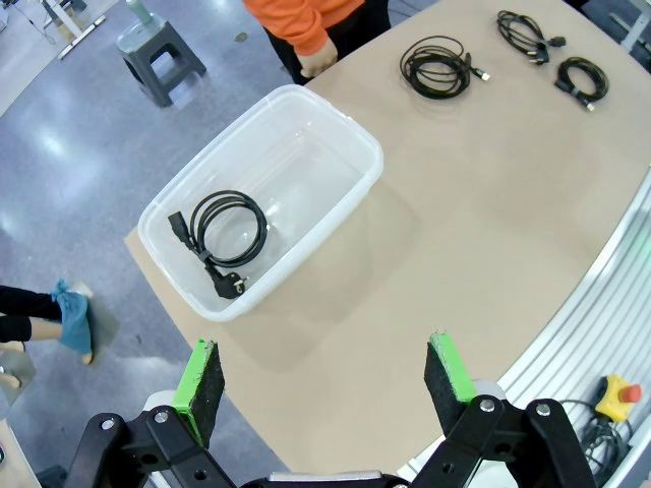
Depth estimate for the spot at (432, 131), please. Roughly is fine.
0.6 m or so.

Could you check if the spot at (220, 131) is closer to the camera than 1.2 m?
no

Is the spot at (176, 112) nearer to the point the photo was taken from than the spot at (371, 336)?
no

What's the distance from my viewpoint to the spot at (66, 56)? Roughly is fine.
I'd say 2.2 m.

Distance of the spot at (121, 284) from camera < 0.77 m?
no

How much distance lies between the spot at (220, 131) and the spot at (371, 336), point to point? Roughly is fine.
Roughly 1.5 m in a straight line.

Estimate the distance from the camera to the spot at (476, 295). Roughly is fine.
I'd estimate 0.5 m.

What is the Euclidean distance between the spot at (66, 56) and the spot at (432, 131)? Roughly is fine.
3.1 m or so.

